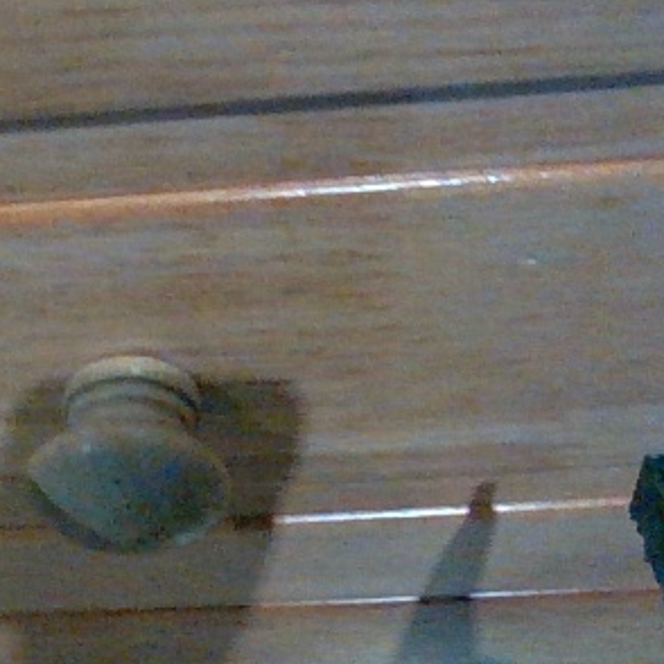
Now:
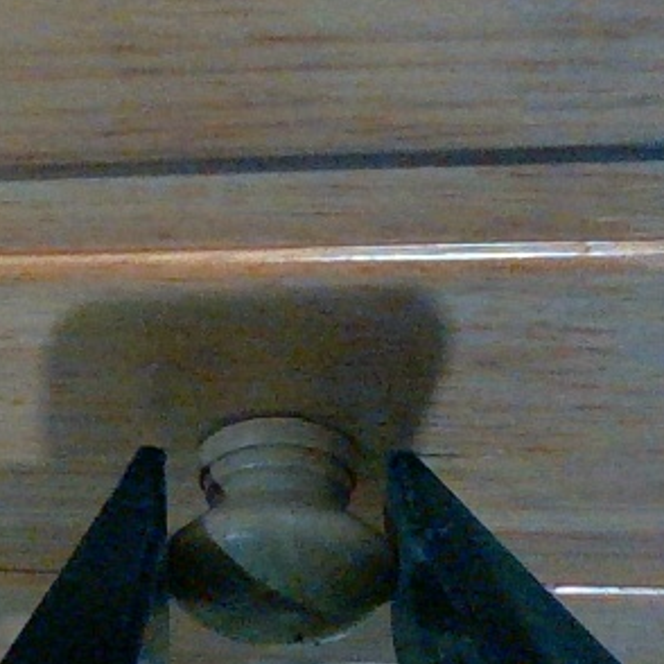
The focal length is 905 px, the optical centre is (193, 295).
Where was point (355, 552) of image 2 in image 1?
moved
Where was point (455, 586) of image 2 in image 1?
on the gripper
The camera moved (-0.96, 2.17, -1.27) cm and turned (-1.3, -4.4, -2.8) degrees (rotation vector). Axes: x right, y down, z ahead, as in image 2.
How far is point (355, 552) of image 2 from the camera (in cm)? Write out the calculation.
Match in image 1: it moved, so can't triangulate
Estimated depth ≈ 8.7 cm
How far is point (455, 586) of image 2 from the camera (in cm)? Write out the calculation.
Match in image 1: it moves with the camera, so can't triangulate
Estimated depth ≈ 7.7 cm
